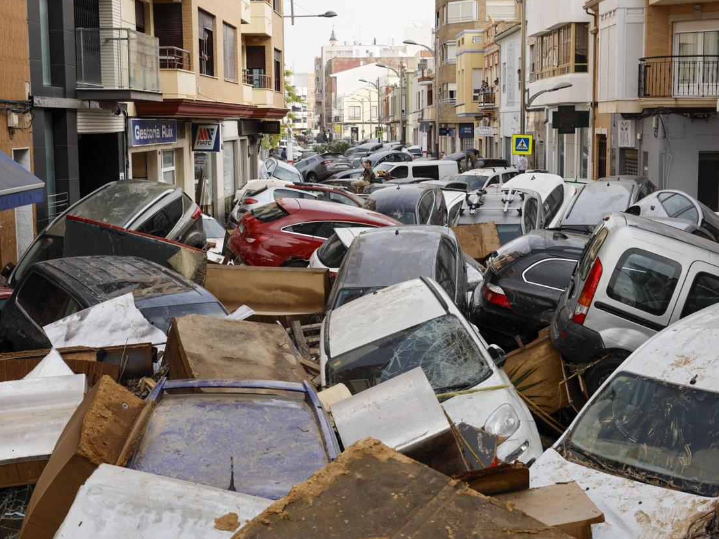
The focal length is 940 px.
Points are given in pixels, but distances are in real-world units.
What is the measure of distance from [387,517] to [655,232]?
5.33m

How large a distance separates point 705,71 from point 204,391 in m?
24.6

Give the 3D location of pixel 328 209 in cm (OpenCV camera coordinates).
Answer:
(-48, -93, 1474)

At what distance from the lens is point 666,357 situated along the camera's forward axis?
5.61 metres

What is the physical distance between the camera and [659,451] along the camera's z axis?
16.7ft

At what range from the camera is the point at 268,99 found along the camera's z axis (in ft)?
116

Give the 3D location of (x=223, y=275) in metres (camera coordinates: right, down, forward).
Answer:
(-1.61, 0.07, 11.18)

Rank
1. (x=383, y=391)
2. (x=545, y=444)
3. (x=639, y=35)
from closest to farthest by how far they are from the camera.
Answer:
1. (x=383, y=391)
2. (x=545, y=444)
3. (x=639, y=35)

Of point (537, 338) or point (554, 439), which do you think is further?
point (537, 338)

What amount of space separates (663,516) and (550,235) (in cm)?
743

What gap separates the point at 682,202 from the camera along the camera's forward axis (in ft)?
47.2

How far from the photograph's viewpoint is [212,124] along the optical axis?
2865cm

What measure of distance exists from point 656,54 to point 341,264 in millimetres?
20401

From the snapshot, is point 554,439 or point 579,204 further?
point 579,204

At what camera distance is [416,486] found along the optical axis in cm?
365

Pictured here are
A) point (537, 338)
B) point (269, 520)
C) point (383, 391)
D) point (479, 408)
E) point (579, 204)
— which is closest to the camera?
point (269, 520)

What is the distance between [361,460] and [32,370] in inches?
155

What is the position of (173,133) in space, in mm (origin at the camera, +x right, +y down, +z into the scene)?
(-4991, -3656, 25309)

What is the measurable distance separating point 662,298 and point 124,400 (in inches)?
193

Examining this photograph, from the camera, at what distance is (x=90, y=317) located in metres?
8.31

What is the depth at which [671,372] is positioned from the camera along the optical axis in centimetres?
546

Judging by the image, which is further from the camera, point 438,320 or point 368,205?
point 368,205

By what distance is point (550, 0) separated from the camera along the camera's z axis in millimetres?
36403
